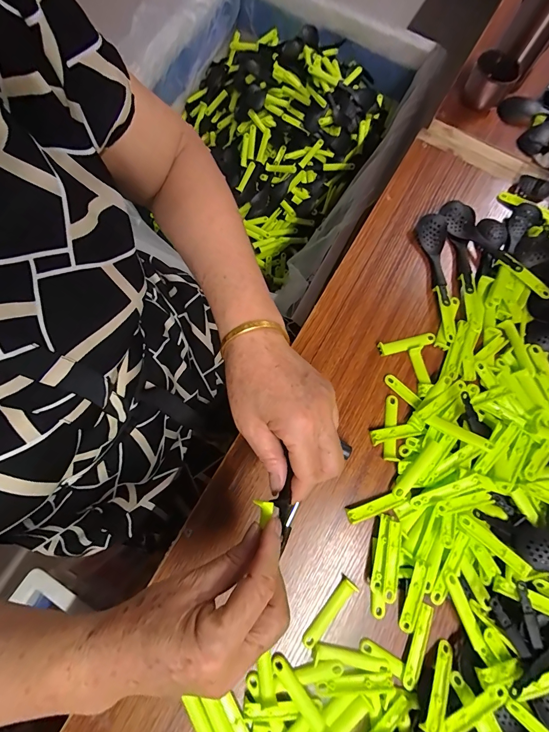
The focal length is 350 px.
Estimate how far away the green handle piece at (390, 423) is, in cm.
40.5
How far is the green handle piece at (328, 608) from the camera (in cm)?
35.6
